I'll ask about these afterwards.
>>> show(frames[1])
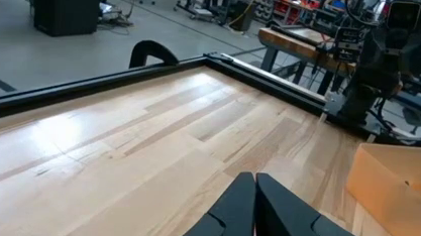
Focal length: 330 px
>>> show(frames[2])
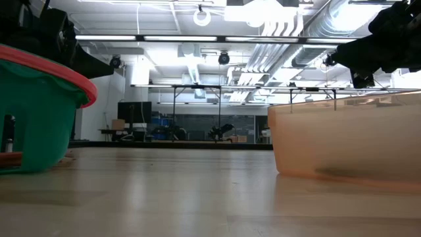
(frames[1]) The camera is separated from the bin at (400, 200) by 37 cm.
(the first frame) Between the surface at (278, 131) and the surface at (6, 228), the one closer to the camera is the surface at (6, 228).
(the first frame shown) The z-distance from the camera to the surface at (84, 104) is 47 cm.
